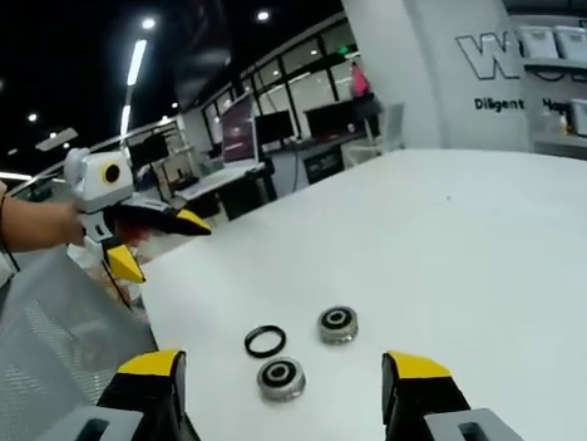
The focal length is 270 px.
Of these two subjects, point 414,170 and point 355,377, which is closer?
point 355,377

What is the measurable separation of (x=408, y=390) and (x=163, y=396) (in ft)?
0.37

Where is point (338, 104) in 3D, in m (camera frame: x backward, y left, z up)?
(-2.784, -0.513, 1.310)

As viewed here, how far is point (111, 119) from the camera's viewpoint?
348.5 cm

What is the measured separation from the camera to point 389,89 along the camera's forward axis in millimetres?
1913

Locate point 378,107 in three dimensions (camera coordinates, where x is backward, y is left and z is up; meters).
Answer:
(-2.066, -0.738, 0.975)

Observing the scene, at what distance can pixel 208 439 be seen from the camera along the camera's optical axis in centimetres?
16.0

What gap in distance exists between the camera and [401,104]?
1.83 meters

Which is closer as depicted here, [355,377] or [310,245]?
[355,377]

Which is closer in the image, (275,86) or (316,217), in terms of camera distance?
(316,217)

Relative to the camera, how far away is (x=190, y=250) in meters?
0.59

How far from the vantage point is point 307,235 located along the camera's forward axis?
0.51 m

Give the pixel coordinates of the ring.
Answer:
(264, 339)

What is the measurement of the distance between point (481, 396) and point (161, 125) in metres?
5.15

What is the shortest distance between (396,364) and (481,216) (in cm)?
40.6

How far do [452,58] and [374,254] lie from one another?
1927 mm

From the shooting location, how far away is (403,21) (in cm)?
152.1

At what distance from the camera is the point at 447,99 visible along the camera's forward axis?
5.232ft
